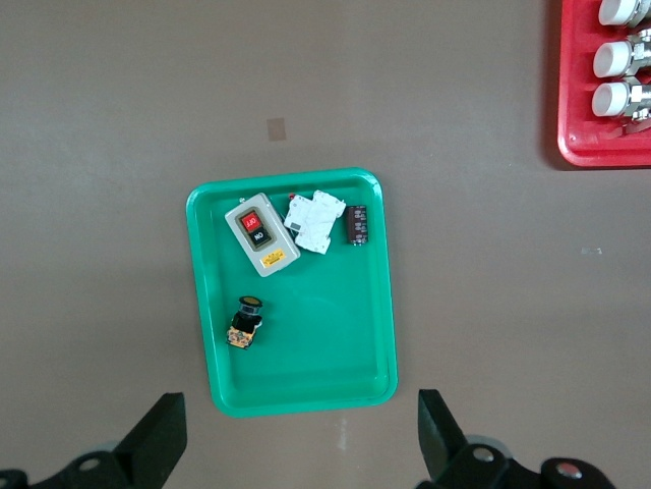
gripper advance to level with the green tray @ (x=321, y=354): 40 centimetres.
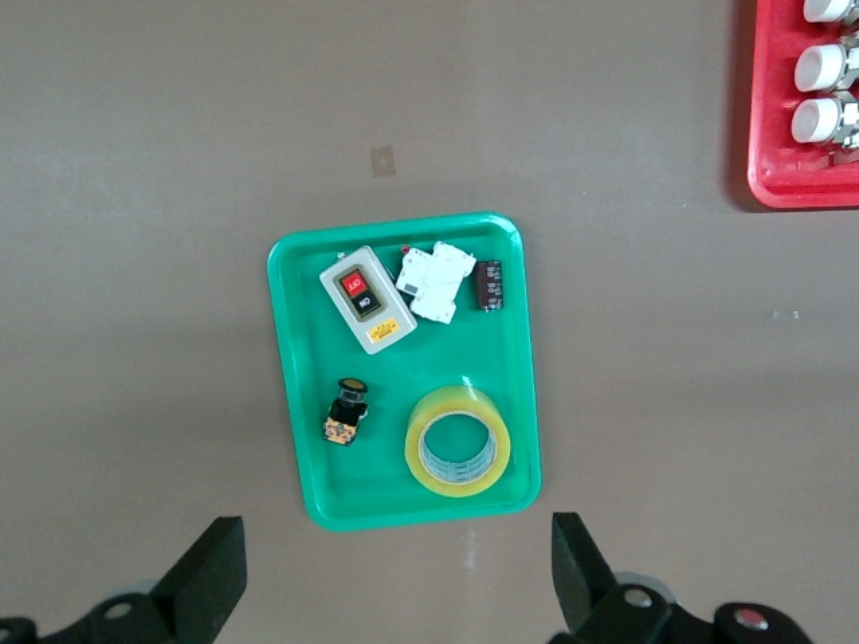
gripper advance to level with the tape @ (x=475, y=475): 39 centimetres.
